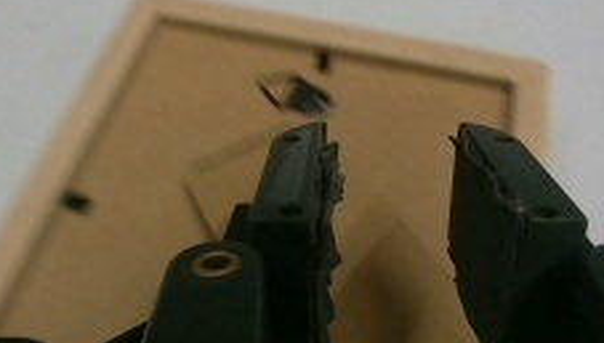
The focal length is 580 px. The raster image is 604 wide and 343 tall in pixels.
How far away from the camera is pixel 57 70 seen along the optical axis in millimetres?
196

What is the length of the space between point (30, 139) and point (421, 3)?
0.462 ft

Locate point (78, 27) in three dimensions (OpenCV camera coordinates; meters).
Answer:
(-0.078, -0.051, 0.206)

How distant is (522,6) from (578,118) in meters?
0.05

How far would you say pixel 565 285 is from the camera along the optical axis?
74 millimetres

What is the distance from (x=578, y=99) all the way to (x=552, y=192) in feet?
0.42

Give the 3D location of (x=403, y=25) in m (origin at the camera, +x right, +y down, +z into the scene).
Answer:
(0.037, -0.053, 0.205)

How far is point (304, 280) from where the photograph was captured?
0.254 ft

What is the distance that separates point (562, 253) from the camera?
0.07 meters

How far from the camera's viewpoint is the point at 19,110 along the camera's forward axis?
188mm

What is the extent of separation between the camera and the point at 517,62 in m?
0.19

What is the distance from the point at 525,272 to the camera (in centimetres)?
7.4

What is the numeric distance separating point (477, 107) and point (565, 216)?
0.11 metres

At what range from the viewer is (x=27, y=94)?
7.53 inches

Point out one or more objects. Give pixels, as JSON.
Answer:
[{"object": "dark clip", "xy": [75, 200]}]
